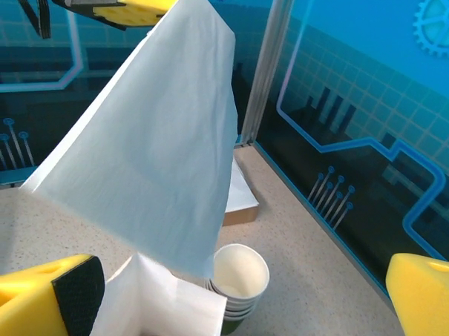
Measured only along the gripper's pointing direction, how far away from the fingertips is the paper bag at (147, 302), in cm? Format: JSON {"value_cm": 18.7}
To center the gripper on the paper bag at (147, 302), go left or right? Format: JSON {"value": "left"}
